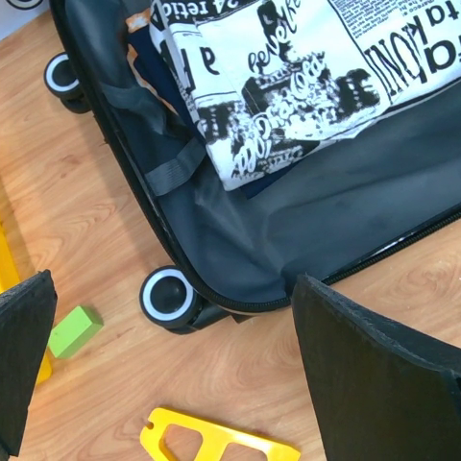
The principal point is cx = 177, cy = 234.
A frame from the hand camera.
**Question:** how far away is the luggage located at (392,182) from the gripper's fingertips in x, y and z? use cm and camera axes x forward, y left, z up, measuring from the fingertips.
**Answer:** 17.2, -16.8, 5.8

